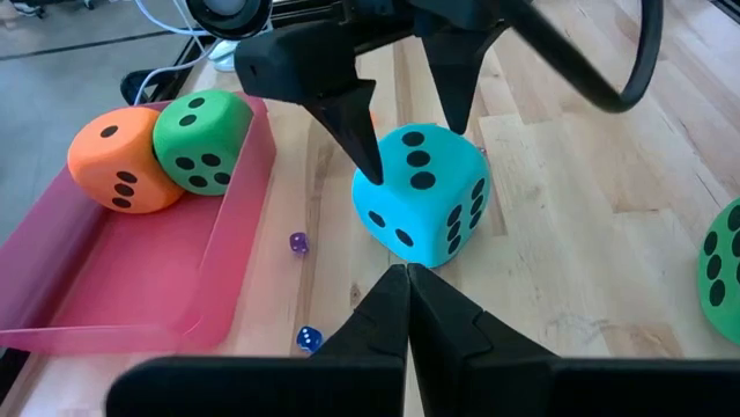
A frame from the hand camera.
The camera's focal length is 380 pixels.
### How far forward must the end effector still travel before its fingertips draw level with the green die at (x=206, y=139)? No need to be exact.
242 mm or so.

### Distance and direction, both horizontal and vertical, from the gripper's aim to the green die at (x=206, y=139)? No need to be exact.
Jog 162 mm to the left and 2 mm up.

